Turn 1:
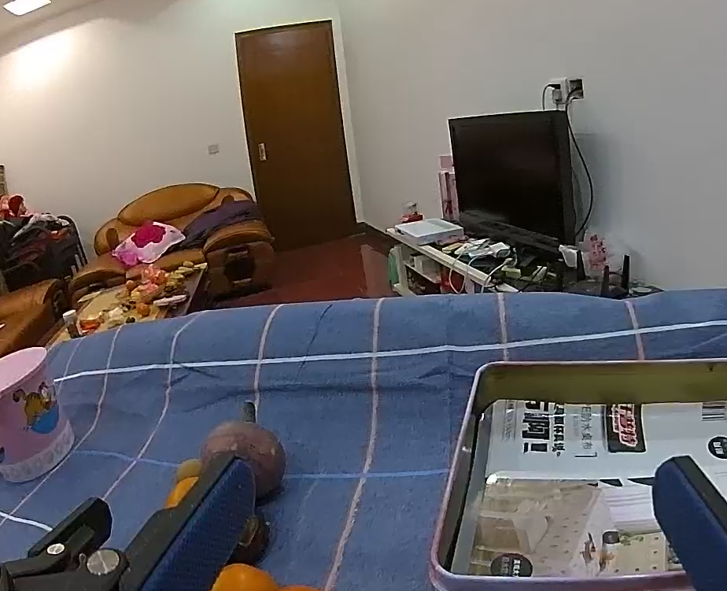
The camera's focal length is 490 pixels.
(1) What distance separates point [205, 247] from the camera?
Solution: 3.23 m
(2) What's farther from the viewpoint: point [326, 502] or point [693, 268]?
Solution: point [693, 268]
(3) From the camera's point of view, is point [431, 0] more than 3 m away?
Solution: no
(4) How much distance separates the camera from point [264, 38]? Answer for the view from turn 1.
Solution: 3.95 m
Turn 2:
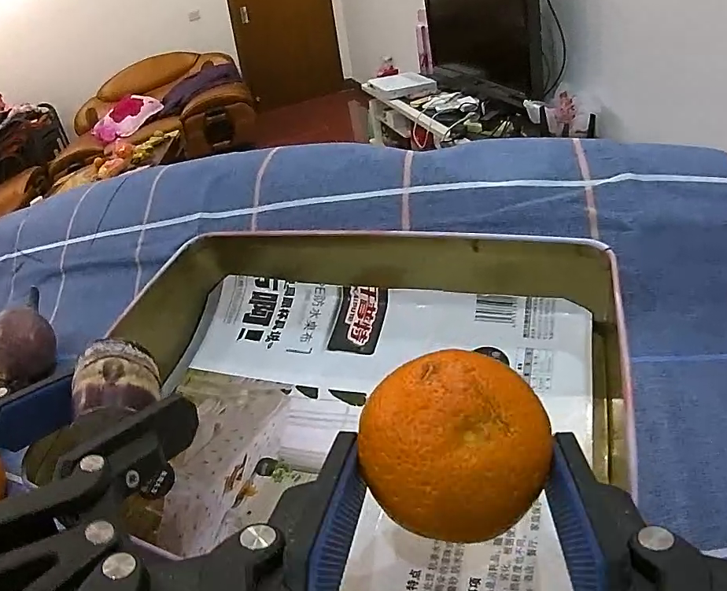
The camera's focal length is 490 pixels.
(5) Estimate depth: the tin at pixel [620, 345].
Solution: 0.13 m
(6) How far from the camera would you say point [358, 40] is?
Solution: 3.61 m
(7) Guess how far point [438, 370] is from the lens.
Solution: 0.11 m
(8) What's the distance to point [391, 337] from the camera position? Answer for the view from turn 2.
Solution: 0.22 m
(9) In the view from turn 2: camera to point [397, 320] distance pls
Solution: 0.22 m
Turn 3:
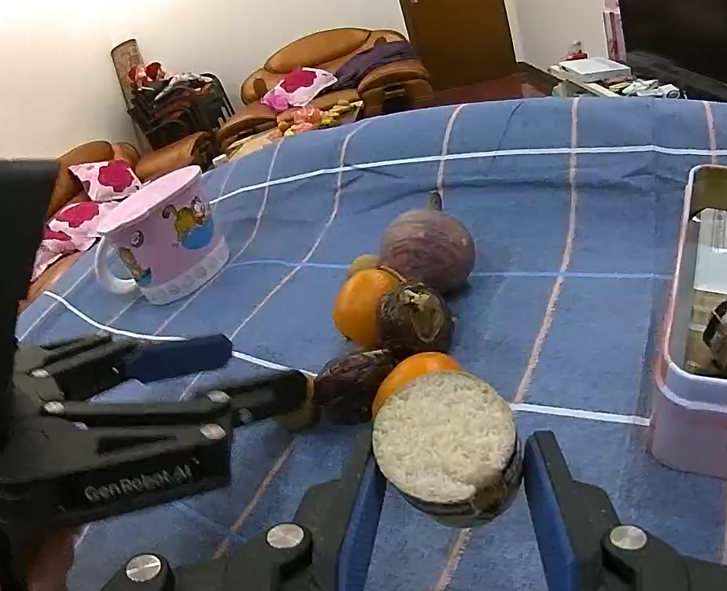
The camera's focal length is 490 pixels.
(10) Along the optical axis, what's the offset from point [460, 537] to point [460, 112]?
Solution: 0.19 m
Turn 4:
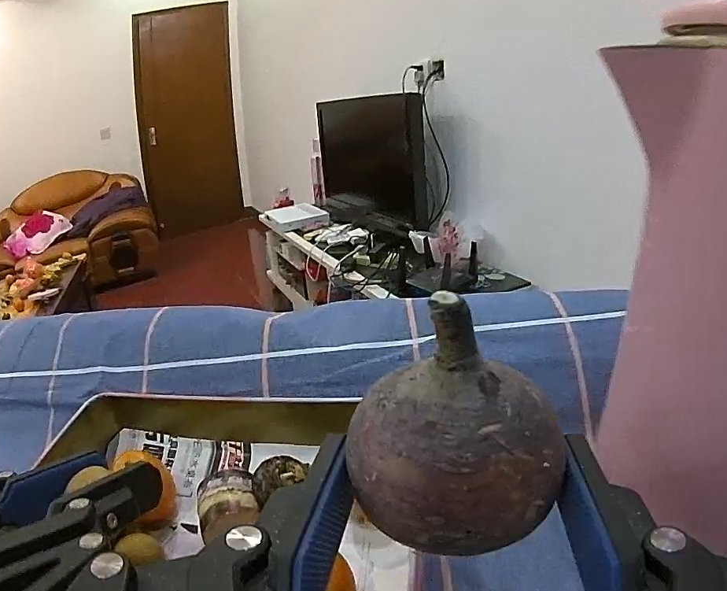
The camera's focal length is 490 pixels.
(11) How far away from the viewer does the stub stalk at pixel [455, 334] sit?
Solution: 0.10 m
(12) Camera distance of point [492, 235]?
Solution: 1.45 m
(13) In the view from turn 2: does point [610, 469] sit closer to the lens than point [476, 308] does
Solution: yes
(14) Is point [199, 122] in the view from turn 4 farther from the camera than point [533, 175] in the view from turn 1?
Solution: yes
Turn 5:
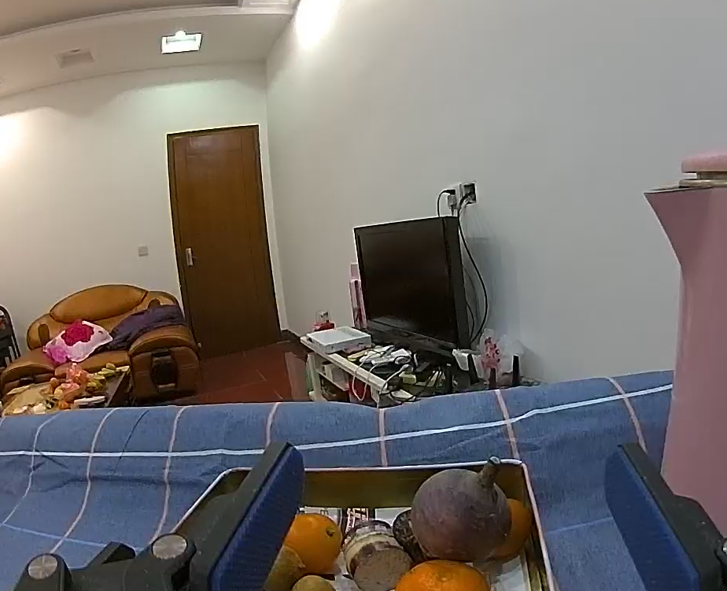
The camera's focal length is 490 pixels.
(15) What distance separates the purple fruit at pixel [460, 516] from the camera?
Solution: 0.21 m
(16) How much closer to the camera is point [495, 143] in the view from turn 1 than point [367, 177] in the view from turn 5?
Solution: 0.75 m
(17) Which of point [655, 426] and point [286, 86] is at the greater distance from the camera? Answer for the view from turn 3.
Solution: point [286, 86]
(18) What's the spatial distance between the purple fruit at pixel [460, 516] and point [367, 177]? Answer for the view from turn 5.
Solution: 2.40 m
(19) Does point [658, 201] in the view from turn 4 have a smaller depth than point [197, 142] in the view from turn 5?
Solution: yes
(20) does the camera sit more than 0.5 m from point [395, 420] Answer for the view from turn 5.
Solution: no
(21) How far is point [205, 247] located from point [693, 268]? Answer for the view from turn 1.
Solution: 2.92 m
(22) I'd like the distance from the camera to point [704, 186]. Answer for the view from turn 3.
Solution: 0.20 m
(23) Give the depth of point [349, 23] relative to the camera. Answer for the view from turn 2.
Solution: 3.71 m
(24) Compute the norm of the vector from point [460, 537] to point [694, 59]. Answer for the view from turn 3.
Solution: 1.75 m
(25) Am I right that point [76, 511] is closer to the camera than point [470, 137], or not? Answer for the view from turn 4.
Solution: yes
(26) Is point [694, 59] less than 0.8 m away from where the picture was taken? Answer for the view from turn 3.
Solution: no
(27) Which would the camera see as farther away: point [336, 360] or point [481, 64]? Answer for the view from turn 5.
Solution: point [336, 360]
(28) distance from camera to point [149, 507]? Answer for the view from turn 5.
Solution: 0.33 m
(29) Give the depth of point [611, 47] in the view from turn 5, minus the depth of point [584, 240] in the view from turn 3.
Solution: 0.75 m
